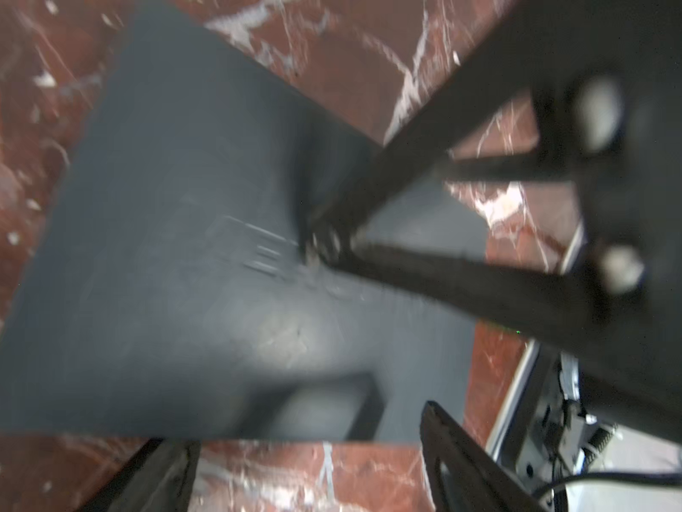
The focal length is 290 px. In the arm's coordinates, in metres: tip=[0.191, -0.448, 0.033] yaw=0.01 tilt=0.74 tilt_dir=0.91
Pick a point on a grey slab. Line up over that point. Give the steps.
Grey slab: at (176, 329)
Going straight down, the gripper lands at: (307, 422)
Gap right in the picture ≈ -0.041 m
Gap up in the picture ≈ 0.030 m
Picture right, in the arm's axes = (cos(yaw), sin(yaw)) = (cos(0.01), sin(0.01)) = (1.000, 0.010)
Picture up, in the arm's axes = (-sin(yaw), cos(yaw)) = (-0.010, 1.000)
Move = gap right × picture right + gap up × picture up = -0.041 × (1.000, 0.010) + 0.030 × (-0.010, 1.000) = (-0.041, 0.030) m
Target = tip + move = (0.191, -0.448) + (-0.041, 0.030) = (0.150, -0.418) m
Length of the move = √((-0.041)² + 0.030²) = 0.051 m
Lined up to begin with (within 0.02 m)? 0.051 ≥ 0.02, so no
